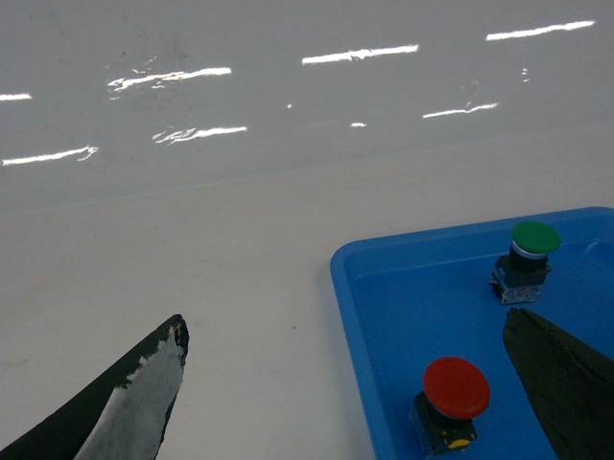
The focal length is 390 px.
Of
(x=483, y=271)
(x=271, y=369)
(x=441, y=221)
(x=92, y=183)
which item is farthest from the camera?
(x=92, y=183)

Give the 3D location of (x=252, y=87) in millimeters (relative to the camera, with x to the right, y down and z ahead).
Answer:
(-89, -212, 532)

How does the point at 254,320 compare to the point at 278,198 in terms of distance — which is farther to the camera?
the point at 278,198

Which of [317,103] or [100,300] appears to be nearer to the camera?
[100,300]

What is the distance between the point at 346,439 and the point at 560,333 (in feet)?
0.772

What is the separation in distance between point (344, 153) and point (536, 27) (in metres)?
0.335

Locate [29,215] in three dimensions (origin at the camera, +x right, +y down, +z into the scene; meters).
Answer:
(-0.396, -0.037, 0.530)

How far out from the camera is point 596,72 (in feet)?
1.985

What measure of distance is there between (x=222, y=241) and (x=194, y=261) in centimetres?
4.2

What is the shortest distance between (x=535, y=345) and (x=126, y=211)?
0.536 m

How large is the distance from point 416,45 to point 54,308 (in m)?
0.558

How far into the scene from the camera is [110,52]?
48.9 cm

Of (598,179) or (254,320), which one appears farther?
(598,179)

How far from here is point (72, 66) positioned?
1.598ft

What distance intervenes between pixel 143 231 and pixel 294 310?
239 mm

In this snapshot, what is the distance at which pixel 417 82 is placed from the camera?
1.858ft

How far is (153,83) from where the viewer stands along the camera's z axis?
0.511 meters

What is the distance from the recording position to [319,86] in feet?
1.790

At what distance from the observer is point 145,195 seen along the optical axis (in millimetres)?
554

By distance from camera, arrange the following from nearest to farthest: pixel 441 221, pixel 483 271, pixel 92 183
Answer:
1. pixel 483 271
2. pixel 441 221
3. pixel 92 183

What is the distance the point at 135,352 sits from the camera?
0.083 meters

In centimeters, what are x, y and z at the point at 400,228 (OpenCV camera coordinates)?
(9.7, -1.5, 46.0)

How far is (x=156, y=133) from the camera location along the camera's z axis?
1.755ft
